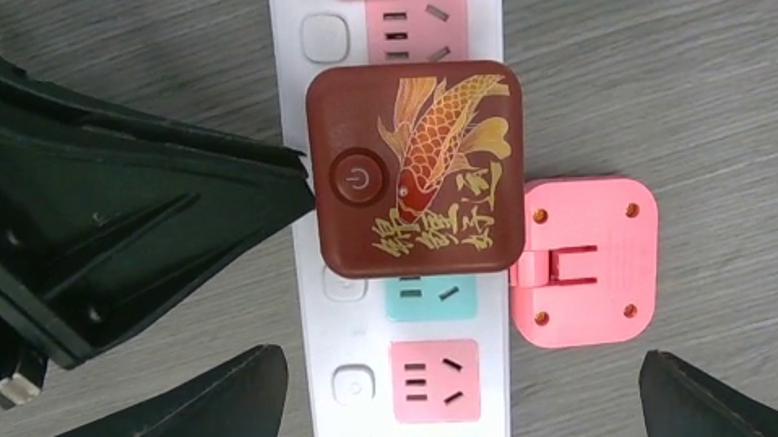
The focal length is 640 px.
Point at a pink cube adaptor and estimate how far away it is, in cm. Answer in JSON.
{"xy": [583, 280], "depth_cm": 24.6}
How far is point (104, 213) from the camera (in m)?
0.176
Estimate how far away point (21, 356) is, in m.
0.169
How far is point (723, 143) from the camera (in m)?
0.252
